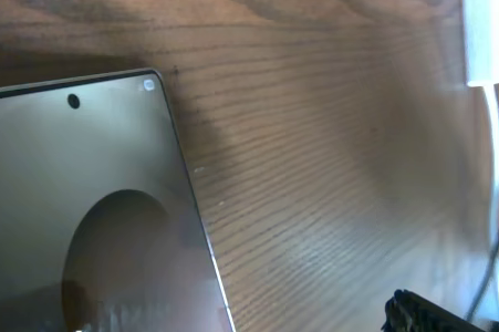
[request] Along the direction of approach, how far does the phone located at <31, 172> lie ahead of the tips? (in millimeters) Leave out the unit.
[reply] 8
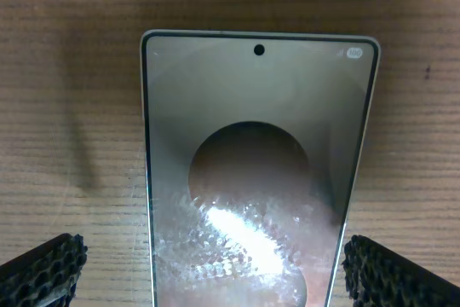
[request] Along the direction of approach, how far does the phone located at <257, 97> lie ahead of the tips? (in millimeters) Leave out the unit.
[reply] 29
